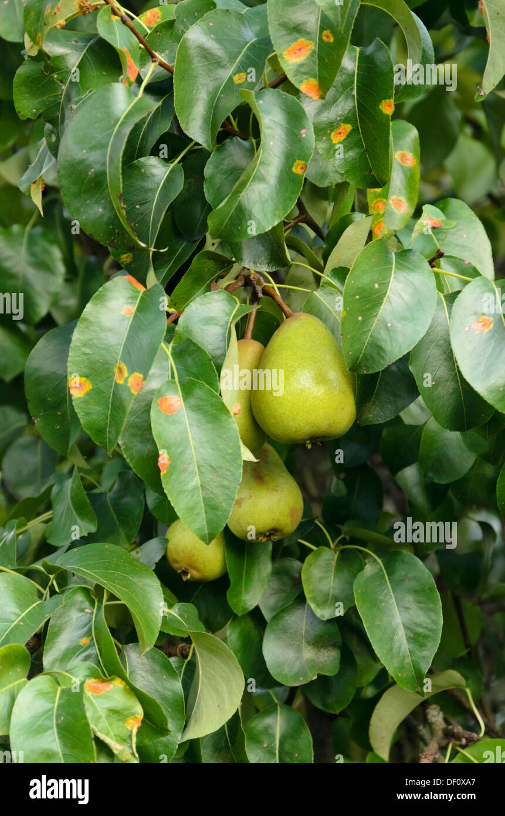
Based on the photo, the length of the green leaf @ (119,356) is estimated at 95 mm.
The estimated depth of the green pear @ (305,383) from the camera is 701 mm.
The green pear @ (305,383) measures 63 mm across.
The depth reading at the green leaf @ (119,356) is 660 mm.
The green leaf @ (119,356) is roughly 48 mm across.
